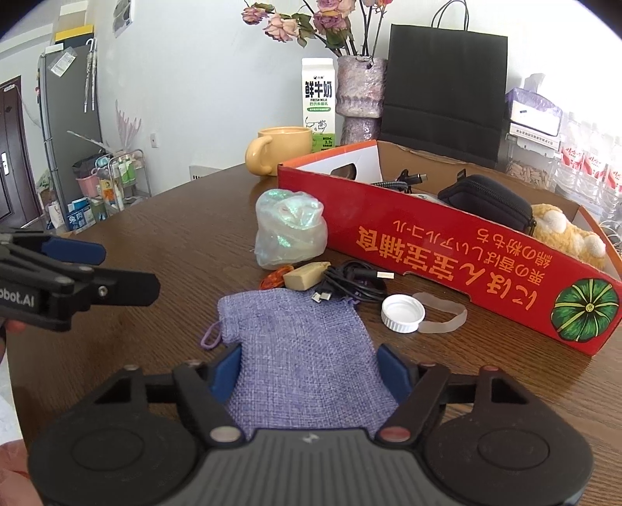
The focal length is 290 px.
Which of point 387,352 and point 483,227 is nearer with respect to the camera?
point 387,352

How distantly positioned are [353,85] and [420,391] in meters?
0.64

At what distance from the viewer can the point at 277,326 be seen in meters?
0.17

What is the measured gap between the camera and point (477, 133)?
43.1 centimetres

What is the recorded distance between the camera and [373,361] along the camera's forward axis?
0.16 m

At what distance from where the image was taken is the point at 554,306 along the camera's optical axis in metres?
0.16

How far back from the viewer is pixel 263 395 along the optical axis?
0.445 feet

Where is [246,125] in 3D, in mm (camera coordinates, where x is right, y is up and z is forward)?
(-233, 551, 904)

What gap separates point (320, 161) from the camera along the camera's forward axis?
11.70 inches

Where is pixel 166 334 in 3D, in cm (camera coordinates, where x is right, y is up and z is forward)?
(-10.1, -3.7, 18.1)

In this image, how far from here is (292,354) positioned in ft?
0.52

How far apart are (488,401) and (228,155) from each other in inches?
45.81

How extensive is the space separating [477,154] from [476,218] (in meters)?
0.41

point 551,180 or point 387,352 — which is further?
point 551,180

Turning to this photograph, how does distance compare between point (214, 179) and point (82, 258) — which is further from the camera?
point (214, 179)

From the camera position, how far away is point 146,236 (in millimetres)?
300

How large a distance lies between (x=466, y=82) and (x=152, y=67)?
1492mm

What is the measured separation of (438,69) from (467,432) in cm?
61.3

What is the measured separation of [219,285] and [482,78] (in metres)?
0.56

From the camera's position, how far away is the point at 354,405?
5.31 inches

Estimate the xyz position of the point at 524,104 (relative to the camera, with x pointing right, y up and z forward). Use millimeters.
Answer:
(370, 307, 328)

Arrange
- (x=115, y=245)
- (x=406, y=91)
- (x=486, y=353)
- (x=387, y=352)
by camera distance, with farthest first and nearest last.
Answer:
(x=406, y=91)
(x=115, y=245)
(x=486, y=353)
(x=387, y=352)

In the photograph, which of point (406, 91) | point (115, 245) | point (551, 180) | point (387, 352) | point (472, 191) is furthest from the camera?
point (406, 91)
